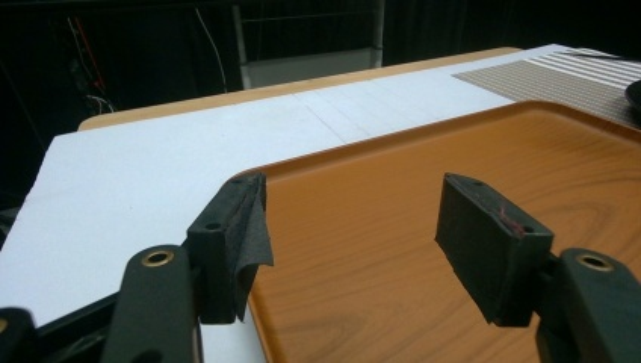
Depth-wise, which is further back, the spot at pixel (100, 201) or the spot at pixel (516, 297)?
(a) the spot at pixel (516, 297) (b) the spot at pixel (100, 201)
b
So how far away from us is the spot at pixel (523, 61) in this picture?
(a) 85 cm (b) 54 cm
b
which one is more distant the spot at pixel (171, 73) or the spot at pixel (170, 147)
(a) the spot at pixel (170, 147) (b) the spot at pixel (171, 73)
b
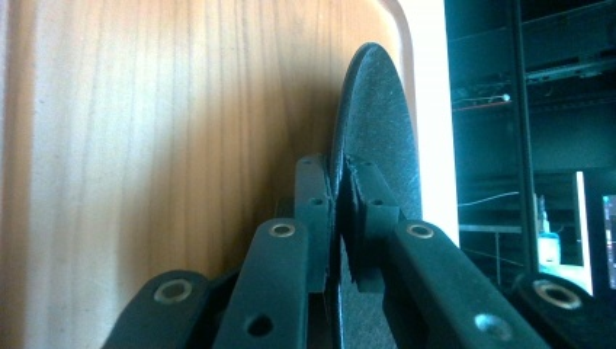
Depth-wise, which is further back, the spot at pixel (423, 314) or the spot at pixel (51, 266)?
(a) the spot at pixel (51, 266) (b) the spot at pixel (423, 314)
a
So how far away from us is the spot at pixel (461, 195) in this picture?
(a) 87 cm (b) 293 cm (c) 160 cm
c
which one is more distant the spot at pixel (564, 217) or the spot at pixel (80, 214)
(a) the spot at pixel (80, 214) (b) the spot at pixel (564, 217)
b
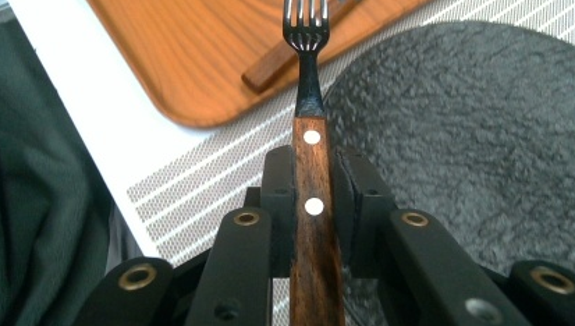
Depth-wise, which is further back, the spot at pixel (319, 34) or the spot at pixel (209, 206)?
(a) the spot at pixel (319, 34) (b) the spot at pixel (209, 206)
b
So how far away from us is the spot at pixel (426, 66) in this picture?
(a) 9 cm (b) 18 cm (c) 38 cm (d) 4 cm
b
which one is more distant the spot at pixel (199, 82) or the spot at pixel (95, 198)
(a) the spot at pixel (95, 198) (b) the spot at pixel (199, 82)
a
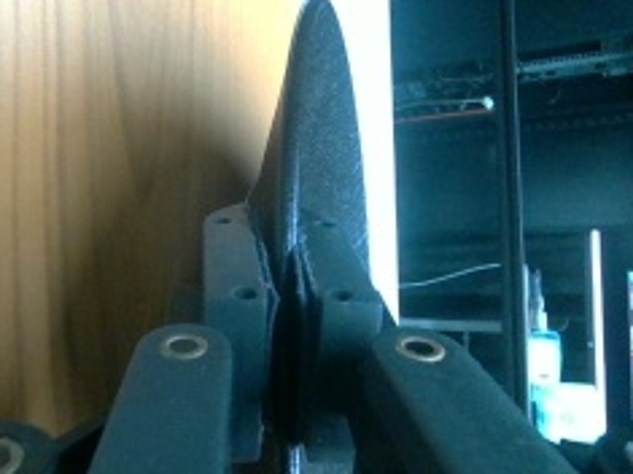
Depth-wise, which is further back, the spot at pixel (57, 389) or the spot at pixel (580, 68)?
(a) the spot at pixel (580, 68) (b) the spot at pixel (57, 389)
a
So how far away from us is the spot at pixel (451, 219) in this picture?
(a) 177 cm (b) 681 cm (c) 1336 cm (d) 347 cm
a
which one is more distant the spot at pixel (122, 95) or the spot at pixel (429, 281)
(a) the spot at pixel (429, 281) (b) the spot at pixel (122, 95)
a
